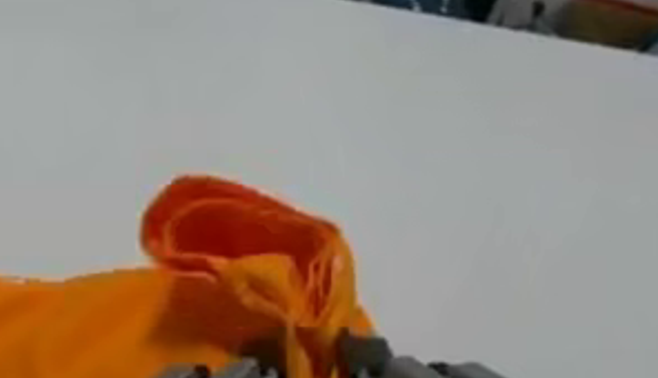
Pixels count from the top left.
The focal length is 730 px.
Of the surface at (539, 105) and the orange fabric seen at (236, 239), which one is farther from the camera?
The surface at (539, 105).
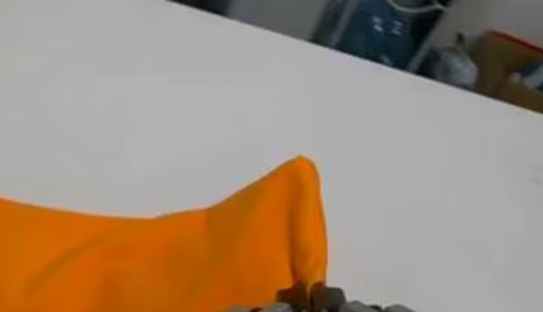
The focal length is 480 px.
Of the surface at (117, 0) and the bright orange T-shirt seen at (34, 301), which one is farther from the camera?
The surface at (117, 0).
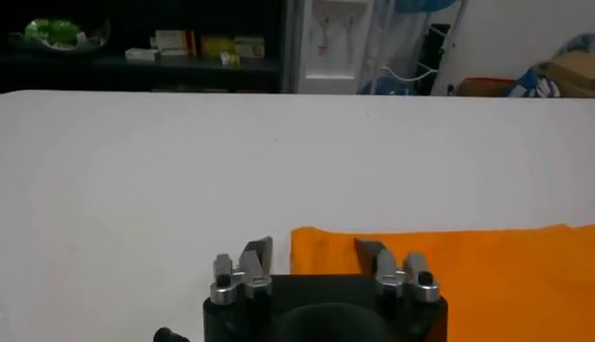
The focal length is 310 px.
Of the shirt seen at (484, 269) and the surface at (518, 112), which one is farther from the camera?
The surface at (518, 112).
